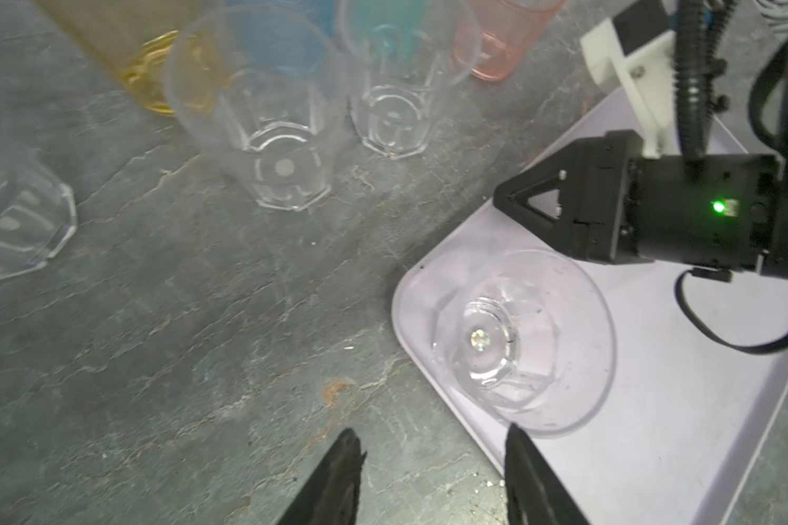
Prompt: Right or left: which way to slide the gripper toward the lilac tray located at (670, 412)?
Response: Right

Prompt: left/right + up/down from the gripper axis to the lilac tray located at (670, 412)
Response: Right: 18.6 centimetres / down: 14.6 centimetres

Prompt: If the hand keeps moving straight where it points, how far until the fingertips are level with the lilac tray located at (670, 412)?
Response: 12.6 centimetres

